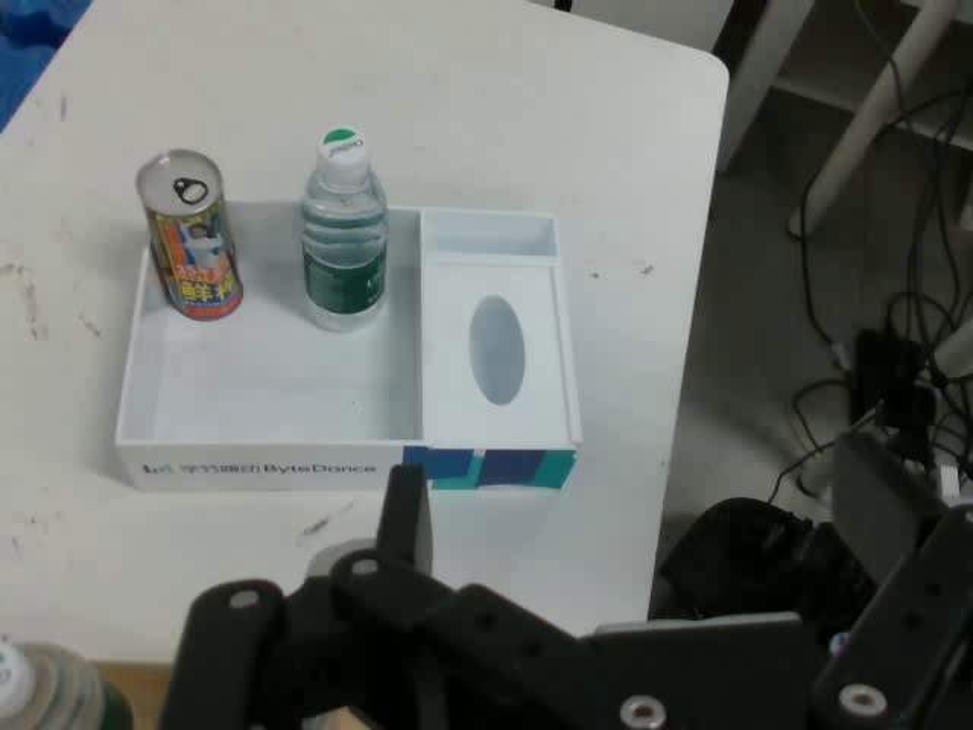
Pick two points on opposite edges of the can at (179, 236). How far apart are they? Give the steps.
Actual size ~ 5.1 cm
Edge pixels: (150, 242), (228, 228)
Size in the image = sqrt((228 - 150)**2 + (242 - 228)**2) = 79 px
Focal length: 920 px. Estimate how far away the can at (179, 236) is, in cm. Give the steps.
Distance = focal length * actual size / size in the image = 920 * 5.1 / 79 = 59.4 cm
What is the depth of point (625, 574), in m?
0.64
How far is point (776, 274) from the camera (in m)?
1.70
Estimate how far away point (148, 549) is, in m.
0.60
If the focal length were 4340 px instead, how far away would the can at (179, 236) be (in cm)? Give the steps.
Distance = focal length * actual size / size in the image = 4340 * 5.1 / 79 = 280.2 cm
